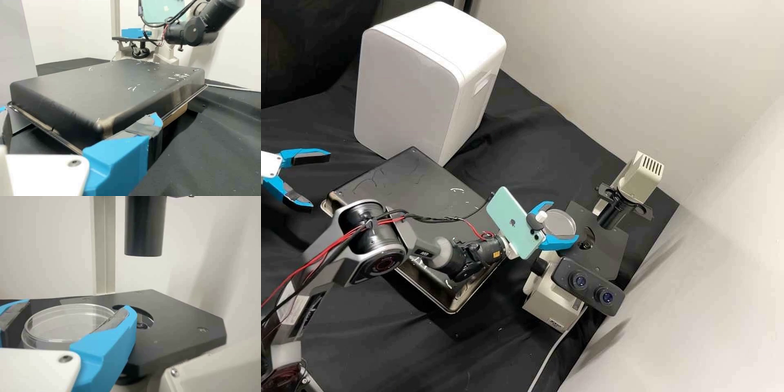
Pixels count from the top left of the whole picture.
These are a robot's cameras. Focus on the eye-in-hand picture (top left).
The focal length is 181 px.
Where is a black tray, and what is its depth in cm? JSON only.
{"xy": [101, 89], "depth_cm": 31.4}
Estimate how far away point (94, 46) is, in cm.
121.6
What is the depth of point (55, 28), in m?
1.161
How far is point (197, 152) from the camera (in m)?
0.330
